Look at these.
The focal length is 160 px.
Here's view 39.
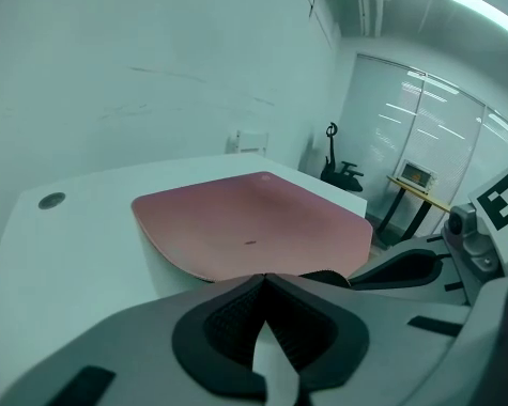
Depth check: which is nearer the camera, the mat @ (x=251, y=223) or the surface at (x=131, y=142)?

Should be the mat @ (x=251, y=223).

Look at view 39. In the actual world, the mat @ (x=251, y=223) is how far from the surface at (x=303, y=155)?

About 2216 millimeters.

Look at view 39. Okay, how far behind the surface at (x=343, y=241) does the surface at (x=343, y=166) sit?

The gap is 2147 millimeters.

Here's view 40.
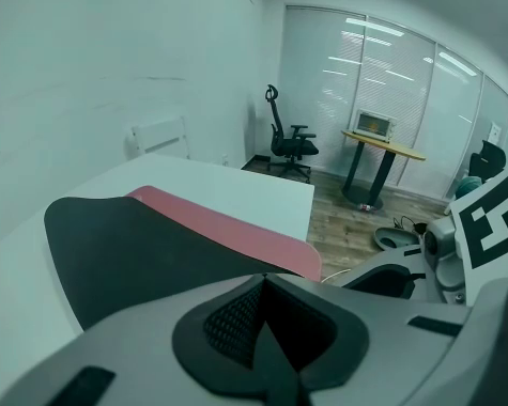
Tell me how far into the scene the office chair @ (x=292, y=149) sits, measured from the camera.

Close to 1943 millimeters.

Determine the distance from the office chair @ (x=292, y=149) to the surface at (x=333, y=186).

Straight line: 779 millimeters.

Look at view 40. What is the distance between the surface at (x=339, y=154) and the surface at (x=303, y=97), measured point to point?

Close to 1027 millimeters.

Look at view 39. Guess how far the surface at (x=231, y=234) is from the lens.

I'd estimate 264 millimeters.

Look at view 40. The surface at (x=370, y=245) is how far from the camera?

The surface at (x=370, y=245) sits about 1207 millimeters away.

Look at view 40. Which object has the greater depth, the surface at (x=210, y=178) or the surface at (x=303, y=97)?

I think the surface at (x=303, y=97).

